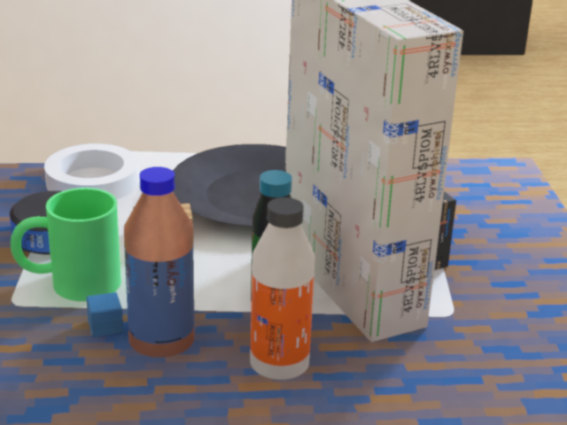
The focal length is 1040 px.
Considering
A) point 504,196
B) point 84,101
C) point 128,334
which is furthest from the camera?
point 84,101

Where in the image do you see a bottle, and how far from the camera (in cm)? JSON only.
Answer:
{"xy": [282, 294], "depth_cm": 88.2}

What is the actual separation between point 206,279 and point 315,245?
0.117m

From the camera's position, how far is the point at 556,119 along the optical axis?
3.574 meters

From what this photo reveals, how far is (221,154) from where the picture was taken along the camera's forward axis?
50.49 inches

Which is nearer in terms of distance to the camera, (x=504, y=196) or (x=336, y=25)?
(x=336, y=25)

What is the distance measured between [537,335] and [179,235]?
1.181 ft

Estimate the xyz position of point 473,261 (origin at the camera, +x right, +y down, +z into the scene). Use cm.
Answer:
(20.2, 5.2, 111.2)

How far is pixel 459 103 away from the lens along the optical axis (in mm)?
3669

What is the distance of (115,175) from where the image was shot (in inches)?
47.49

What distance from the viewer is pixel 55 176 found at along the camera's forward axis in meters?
1.199

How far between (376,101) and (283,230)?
0.445ft

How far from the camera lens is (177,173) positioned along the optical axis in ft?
4.036

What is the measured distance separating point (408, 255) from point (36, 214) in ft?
1.326

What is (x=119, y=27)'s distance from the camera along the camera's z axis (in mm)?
2471

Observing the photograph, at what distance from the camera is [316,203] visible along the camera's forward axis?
3.372 ft

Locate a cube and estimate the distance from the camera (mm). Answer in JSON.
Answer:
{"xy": [104, 314], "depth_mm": 962}

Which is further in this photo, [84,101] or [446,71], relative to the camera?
[84,101]

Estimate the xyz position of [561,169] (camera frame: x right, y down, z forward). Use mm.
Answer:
(859, -133, 3233)
